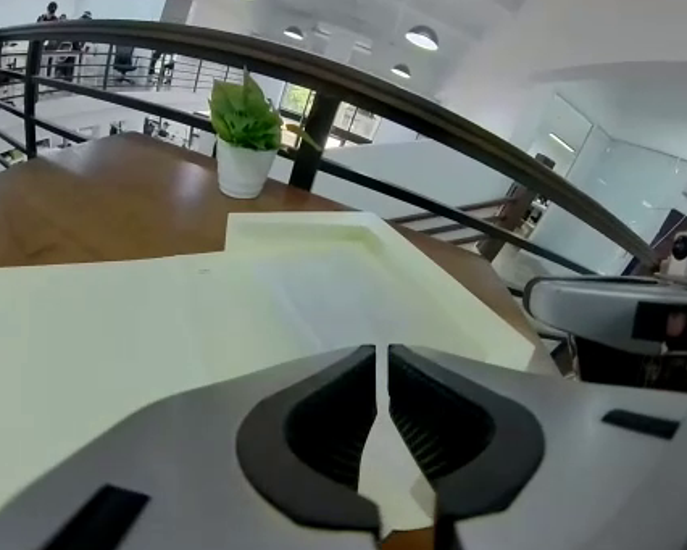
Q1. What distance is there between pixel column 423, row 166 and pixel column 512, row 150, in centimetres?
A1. 151.1 centimetres.

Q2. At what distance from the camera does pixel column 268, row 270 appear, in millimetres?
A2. 295 millimetres.

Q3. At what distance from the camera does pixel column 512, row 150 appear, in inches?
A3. 18.0 inches.

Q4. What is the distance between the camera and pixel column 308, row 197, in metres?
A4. 0.509 metres.

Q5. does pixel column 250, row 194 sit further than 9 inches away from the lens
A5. Yes.

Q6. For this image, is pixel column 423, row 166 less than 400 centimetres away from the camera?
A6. Yes.

